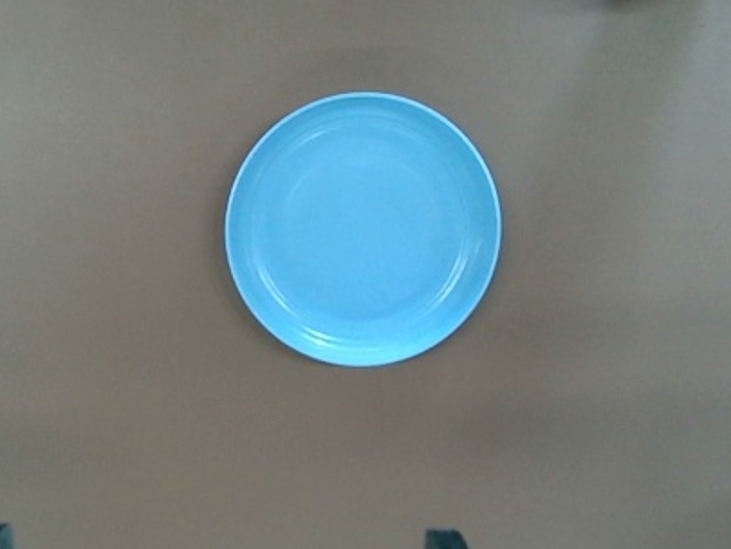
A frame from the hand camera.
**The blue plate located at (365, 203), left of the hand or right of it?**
Right, that's it.

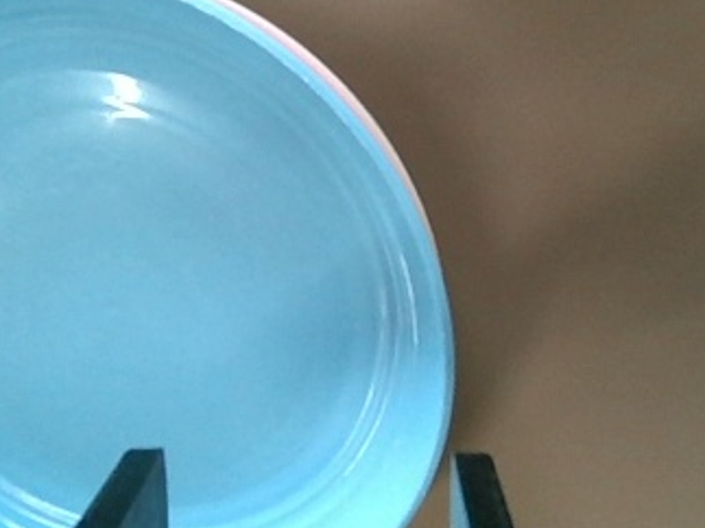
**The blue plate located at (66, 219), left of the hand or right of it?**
Left, that's it.

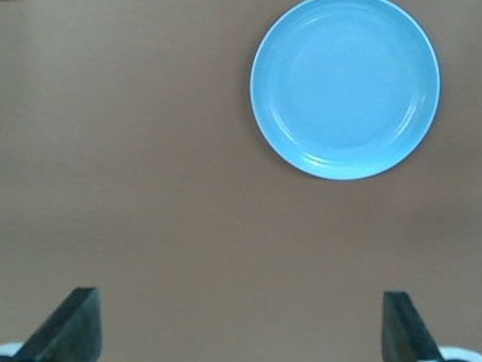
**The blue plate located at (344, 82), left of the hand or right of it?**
Right, that's it.

